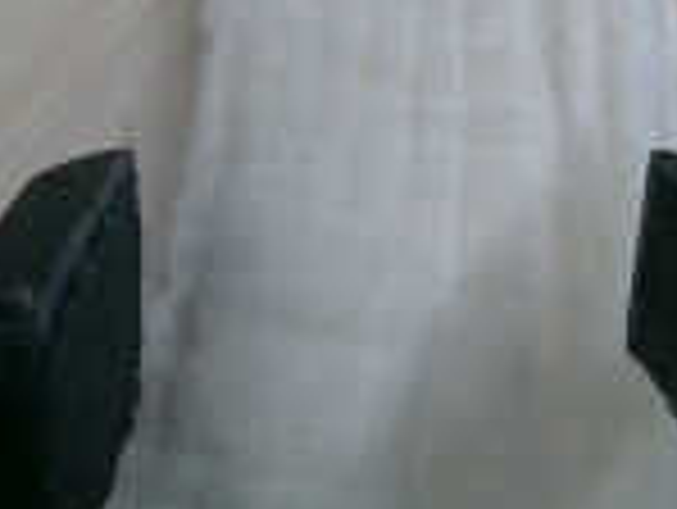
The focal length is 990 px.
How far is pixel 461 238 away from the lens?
0.141 metres

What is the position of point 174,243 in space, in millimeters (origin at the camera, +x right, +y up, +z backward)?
(-23, 2, -137)

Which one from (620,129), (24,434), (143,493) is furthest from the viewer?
(620,129)

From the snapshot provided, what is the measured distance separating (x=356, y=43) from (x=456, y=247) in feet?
0.121

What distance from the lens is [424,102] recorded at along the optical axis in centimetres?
14.9

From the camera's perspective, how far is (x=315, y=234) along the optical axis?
13.9cm

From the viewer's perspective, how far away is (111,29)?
14.9 centimetres

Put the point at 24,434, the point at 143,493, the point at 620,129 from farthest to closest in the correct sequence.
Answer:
the point at 620,129, the point at 143,493, the point at 24,434

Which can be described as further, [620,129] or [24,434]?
[620,129]

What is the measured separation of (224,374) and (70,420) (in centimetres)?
5.5

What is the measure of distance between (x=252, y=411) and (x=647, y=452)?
0.051m

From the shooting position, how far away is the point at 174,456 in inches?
4.95

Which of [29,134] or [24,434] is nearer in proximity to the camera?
[24,434]

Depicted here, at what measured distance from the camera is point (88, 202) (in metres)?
0.086

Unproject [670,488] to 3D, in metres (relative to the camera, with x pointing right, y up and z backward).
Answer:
(0.042, -0.030, -0.130)

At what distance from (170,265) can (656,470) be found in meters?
0.069

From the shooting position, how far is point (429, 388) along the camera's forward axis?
0.132 metres

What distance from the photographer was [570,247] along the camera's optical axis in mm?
142

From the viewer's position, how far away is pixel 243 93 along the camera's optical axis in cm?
14.7

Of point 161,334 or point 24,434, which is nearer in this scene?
point 24,434

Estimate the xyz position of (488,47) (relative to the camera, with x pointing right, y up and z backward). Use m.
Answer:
(0.024, 0.033, -0.154)
